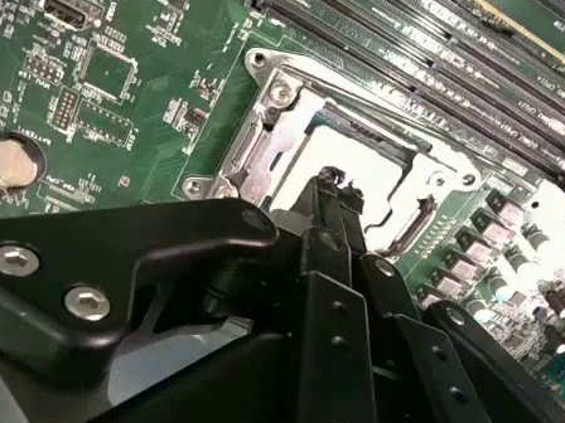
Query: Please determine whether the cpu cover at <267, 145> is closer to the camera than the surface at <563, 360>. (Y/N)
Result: Y
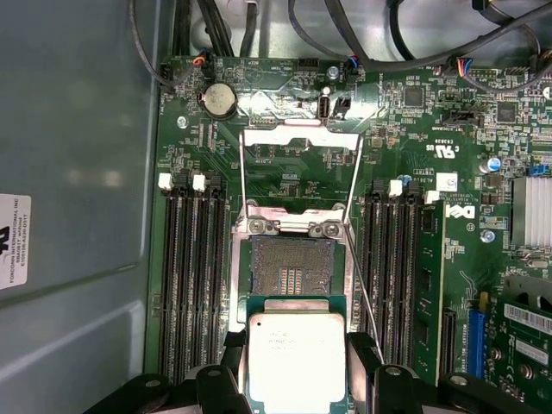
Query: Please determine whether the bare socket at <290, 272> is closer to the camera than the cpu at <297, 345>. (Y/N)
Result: N
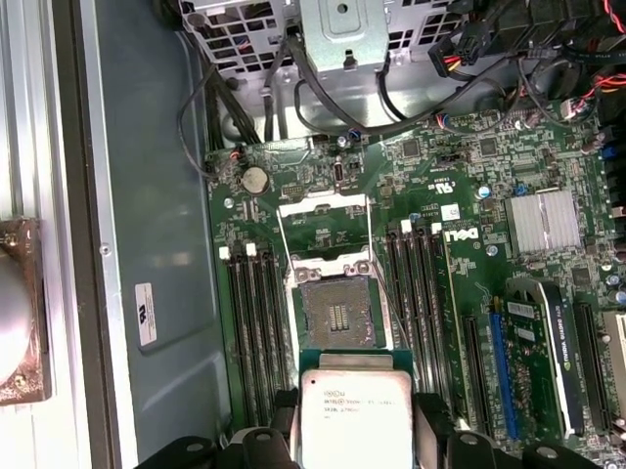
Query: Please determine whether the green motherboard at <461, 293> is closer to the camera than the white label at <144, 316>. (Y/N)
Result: N
